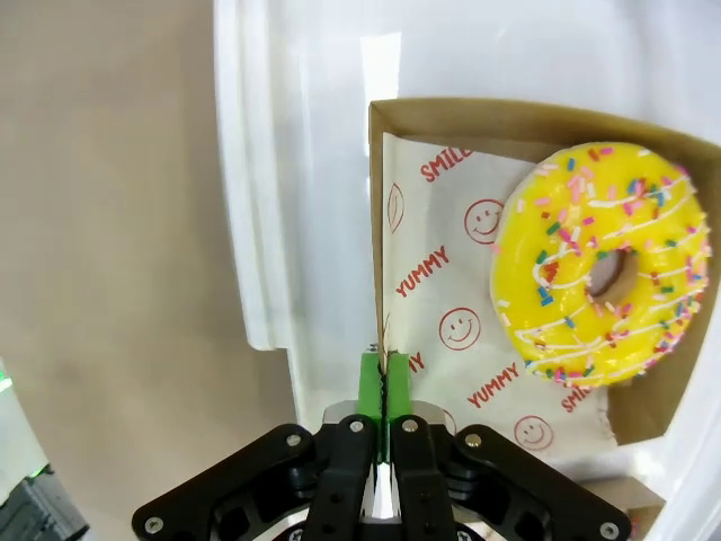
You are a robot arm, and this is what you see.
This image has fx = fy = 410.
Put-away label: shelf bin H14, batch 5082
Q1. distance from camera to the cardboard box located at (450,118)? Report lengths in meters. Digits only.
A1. 0.130

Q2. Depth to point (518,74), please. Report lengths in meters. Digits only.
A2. 0.131

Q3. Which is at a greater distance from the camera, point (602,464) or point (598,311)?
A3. point (602,464)

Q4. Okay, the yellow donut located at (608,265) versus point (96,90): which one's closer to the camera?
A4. yellow donut located at (608,265)

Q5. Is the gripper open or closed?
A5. Closed, or very nearly so

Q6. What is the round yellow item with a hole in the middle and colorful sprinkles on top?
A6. It is a donut.

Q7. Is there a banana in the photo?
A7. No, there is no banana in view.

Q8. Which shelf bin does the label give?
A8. Bin H14

